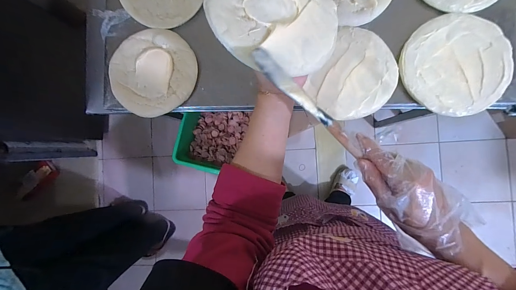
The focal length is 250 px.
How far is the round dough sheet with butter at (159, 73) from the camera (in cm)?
56.6
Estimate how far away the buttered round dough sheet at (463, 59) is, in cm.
50.3
